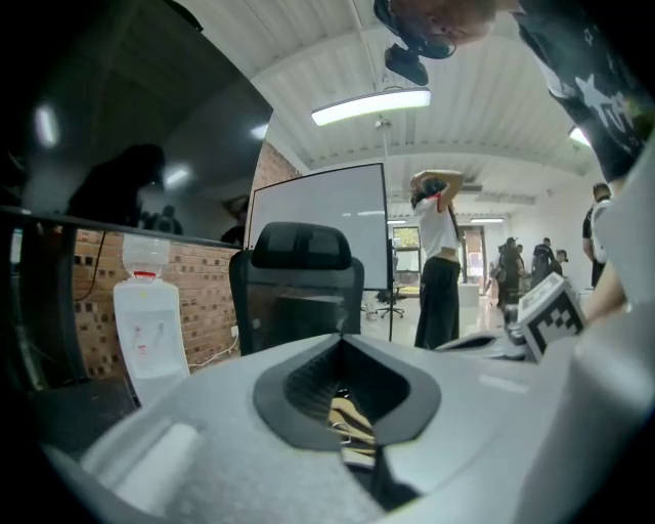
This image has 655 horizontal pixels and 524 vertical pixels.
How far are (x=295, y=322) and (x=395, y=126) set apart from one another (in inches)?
98.22

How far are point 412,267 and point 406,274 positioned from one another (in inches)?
11.54

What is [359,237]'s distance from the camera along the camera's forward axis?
94.0 centimetres

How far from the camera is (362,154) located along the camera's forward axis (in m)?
2.186

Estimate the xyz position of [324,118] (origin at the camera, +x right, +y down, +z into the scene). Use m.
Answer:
(-0.085, -1.422, 1.218)

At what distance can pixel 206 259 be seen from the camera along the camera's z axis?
0.877m

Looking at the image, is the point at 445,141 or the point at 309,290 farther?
the point at 445,141

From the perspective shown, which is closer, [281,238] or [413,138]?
[281,238]

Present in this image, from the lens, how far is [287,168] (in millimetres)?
1869

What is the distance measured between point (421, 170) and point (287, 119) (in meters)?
2.463

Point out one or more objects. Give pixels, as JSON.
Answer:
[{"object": "wooden hangers", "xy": [340, 419]}]

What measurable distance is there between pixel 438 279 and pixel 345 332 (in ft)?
2.137

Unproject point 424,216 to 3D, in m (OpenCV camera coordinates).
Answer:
(0.589, -0.287, 0.903)

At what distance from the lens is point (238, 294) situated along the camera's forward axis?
17.27 inches

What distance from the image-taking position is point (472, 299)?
3305mm

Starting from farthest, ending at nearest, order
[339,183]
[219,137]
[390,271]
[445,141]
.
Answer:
1. [445,141]
2. [339,183]
3. [390,271]
4. [219,137]

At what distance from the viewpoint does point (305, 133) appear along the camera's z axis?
1.829m

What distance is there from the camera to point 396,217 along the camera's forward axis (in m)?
4.537
